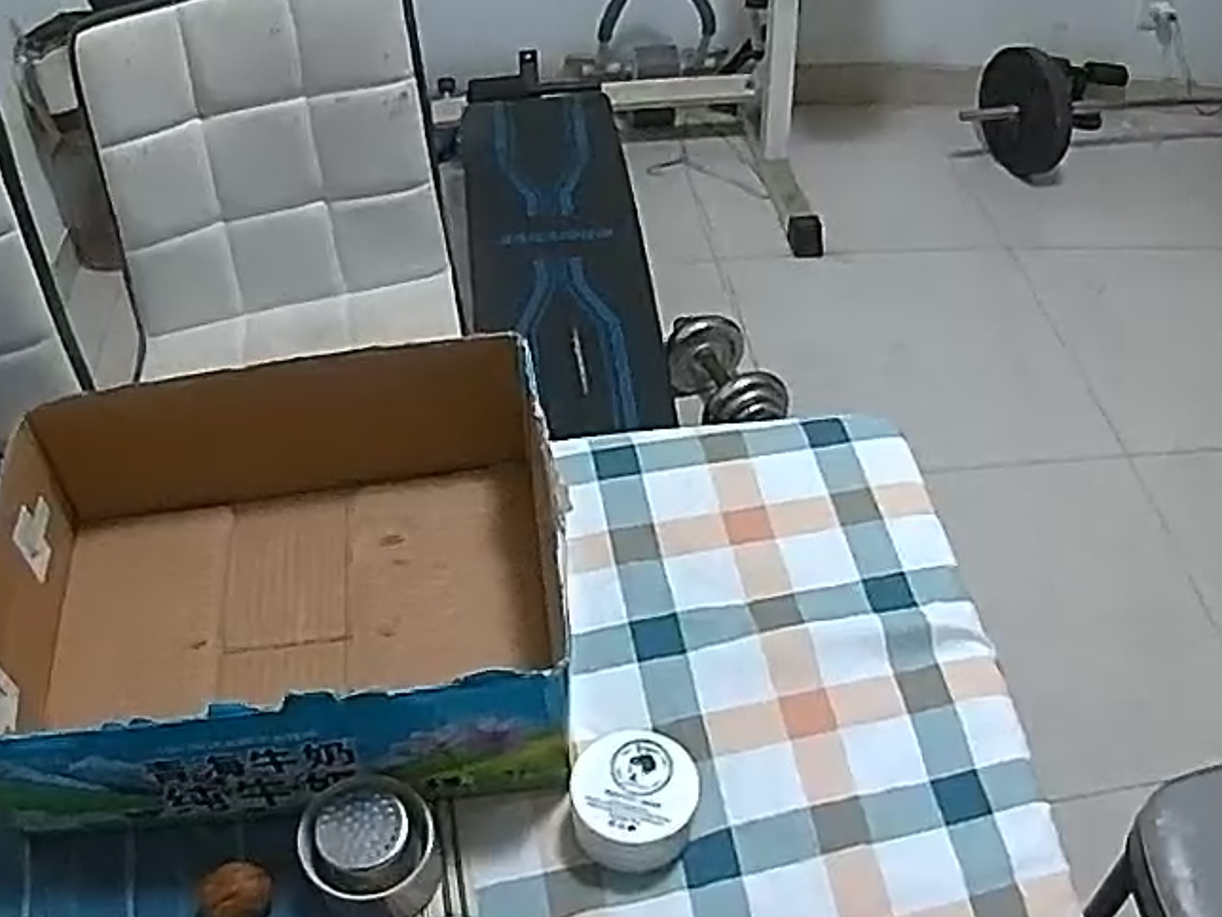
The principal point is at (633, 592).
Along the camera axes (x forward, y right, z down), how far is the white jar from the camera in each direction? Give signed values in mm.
(588, 3, 97)

